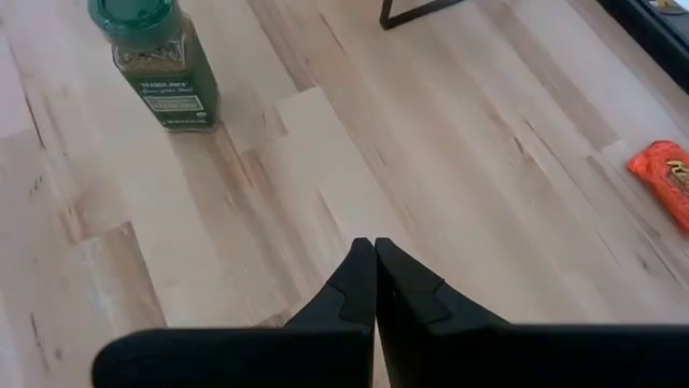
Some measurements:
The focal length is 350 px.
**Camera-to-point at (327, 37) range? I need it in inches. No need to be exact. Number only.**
13

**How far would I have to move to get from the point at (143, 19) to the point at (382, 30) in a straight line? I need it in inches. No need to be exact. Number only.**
8

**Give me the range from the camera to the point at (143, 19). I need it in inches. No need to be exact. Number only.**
7

